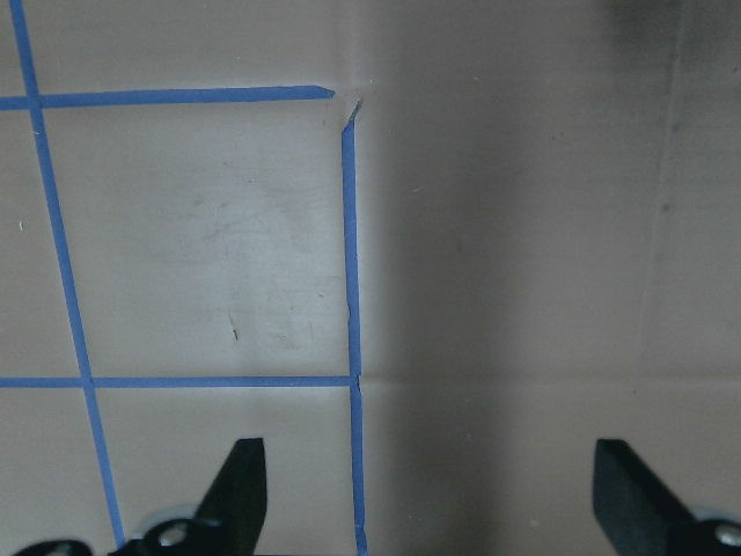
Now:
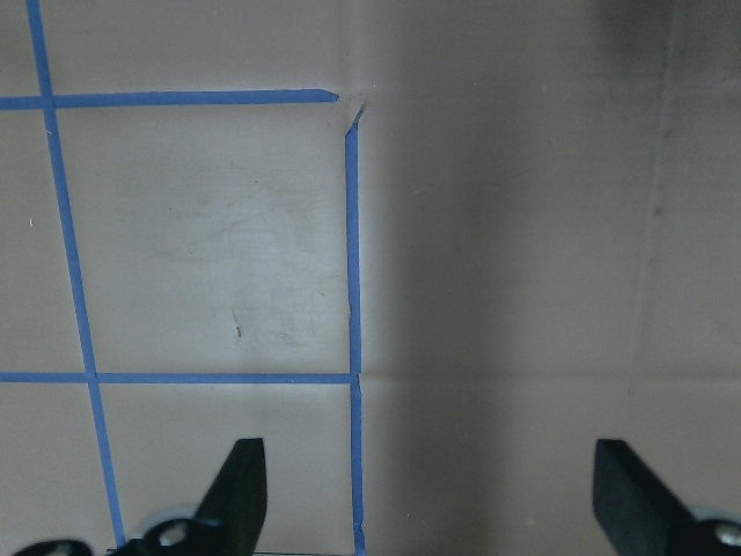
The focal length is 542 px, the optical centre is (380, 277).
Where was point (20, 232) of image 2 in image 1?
[10, 235]
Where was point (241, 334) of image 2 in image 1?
[238, 337]
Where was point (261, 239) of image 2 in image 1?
[256, 240]
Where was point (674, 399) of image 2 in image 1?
[680, 398]
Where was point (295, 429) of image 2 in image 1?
[295, 431]
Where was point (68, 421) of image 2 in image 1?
[65, 425]
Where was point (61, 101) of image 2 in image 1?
[48, 101]
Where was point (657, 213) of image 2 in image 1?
[664, 210]
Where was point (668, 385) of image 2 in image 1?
[675, 384]
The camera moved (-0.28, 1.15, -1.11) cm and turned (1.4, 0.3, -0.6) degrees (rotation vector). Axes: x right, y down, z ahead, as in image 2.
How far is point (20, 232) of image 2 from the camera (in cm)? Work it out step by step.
In image 1: (10, 235)
Lens distortion: small
Corrected for the turn = (10, 235) rotated by (-1.4, -0.3, 0.6) degrees = (7, 244)
Disparity in x = 7 - 20 = -13 px
Pixels from centre = 7 - 380 = -373 px
Depth = (focal length · move right - pixels from centre · move ahead) / disparity = (542 · (-0.28) - (-373) · (-1.11)) / (-13) = (-151.76 - 414.03) / (-13) = -565.79 / (-13) = 43.5 cm
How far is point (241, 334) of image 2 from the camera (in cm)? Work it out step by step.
In image 1: (238, 337)
Lens distortion: small
Corrected for the turn = (238, 337) rotated by (-1.4, -0.3, 0.6) degrees = (234, 349)
Disparity in y = 349 - 334 = 15 px
Pixels from centre = 349 - 277 = 72 px
Depth = (focal length · move down - pixels from centre · move ahead) / disparity = (542 · 1.15 - 72 · (-1.11)) / 15 = (623.3 - (-79.92)) / 15 = 703.22 / 15 = 46.9 cm
